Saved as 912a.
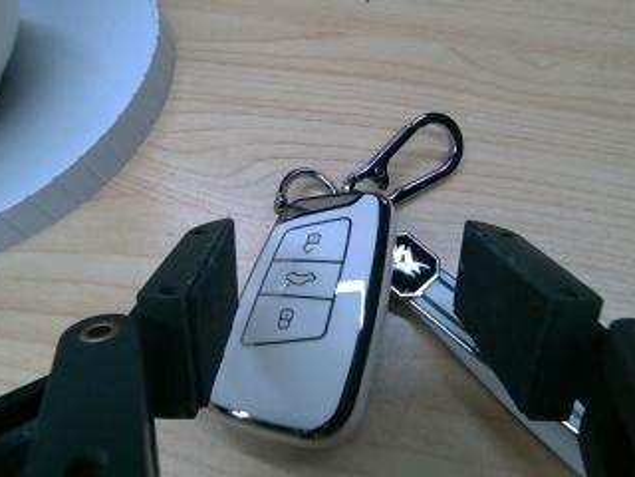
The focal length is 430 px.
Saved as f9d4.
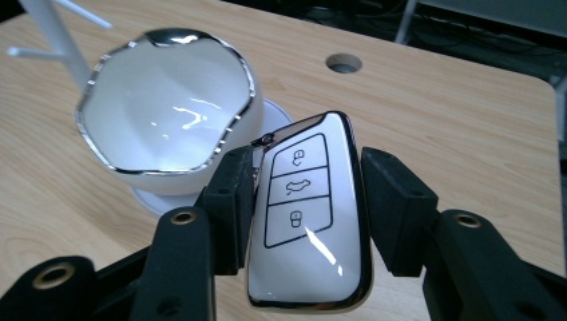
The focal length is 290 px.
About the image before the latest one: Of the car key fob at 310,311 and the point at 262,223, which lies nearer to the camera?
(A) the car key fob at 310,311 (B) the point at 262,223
A
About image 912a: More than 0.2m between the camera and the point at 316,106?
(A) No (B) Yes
A
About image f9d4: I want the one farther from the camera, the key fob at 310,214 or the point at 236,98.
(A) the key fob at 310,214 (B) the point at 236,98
B
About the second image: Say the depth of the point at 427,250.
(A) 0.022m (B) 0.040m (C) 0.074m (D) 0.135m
C
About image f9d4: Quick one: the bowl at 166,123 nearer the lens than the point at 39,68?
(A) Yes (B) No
A
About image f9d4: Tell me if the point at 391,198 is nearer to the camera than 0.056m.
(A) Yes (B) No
B
